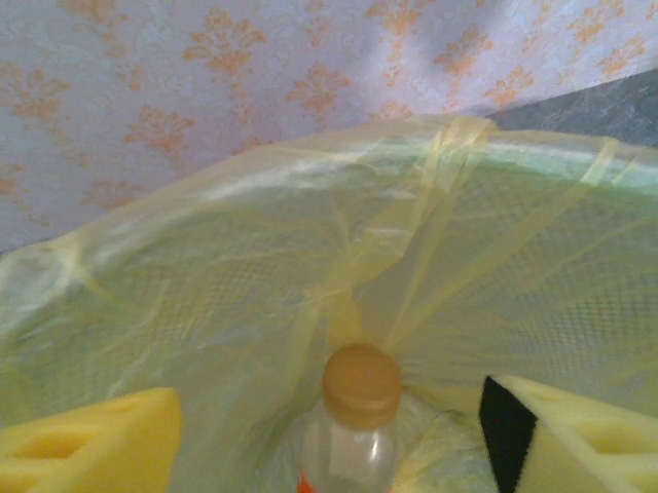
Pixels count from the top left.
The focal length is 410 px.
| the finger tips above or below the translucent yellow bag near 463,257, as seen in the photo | below |
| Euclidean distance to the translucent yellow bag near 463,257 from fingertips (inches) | 2.5 |
